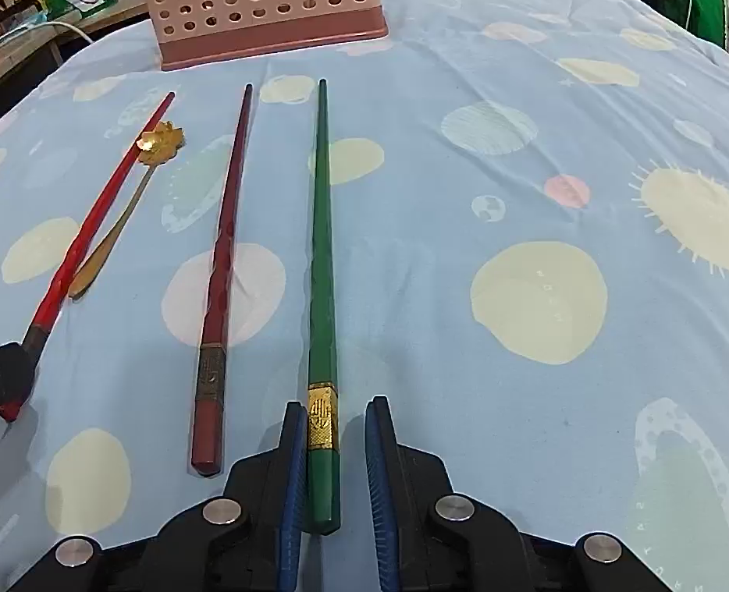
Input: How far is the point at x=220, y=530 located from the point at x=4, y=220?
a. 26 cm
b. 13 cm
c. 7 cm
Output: a
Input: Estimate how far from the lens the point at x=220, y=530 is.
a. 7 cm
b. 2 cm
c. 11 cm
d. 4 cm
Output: a
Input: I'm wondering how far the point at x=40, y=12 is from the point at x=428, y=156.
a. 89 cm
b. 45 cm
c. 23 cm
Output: a
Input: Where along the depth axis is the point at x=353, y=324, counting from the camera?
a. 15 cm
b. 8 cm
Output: a
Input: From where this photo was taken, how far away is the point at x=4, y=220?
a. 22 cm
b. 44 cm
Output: a
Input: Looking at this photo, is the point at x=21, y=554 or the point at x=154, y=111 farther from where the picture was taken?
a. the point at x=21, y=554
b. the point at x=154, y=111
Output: b
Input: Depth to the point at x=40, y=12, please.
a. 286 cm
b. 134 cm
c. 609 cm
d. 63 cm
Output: d
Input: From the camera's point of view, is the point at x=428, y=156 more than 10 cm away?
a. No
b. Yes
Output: b
